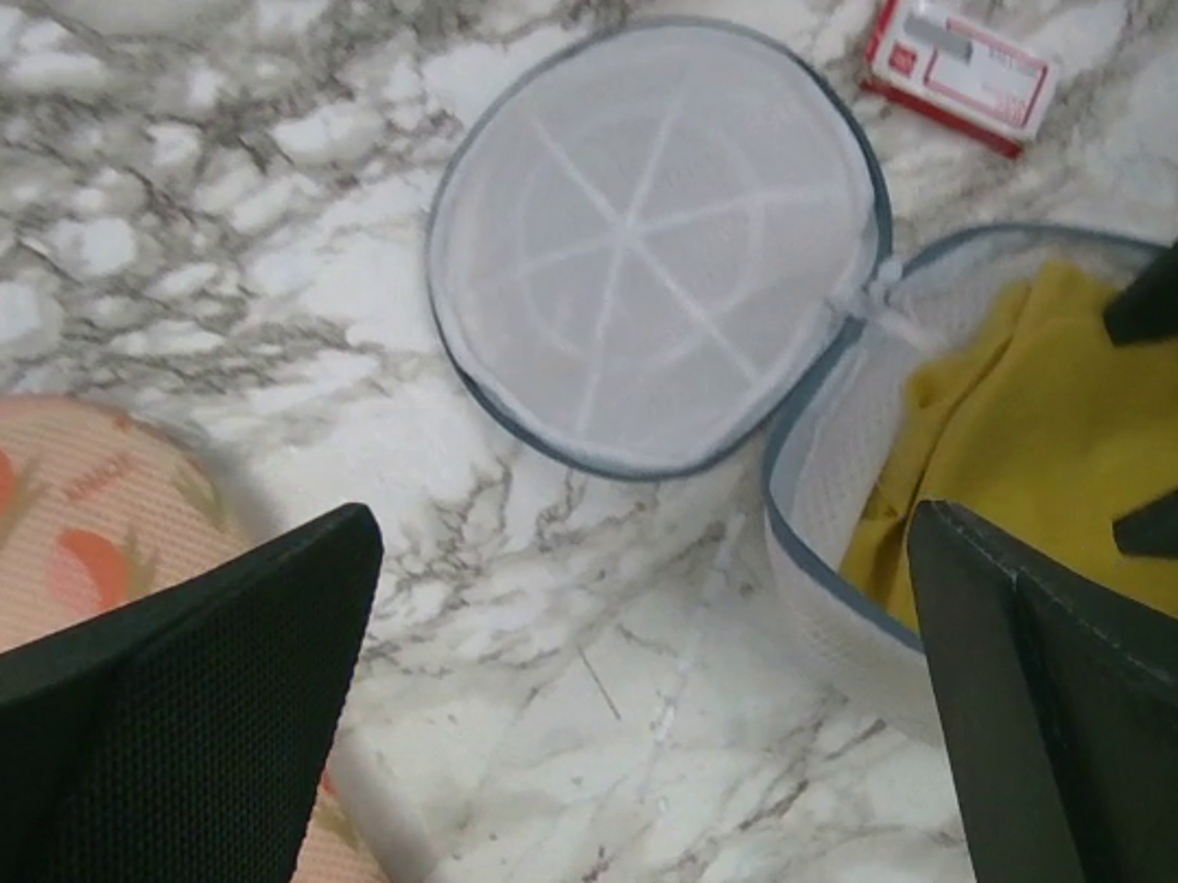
How long is the small red-white box from one end to the other? Reply in plain English.
=> Roughly 7.1 cm.
Hey, how wide's the small red-white box? Reply in plain English.
=> Looks like 4.0 cm.
Could you estimate how far the small red-white box is from the camera? Reply in plain English.
=> Approximately 35.6 cm.
What's the camera depth reading for the lid at column 663, row 221? Reply in plain English.
=> I'd estimate 32.3 cm.
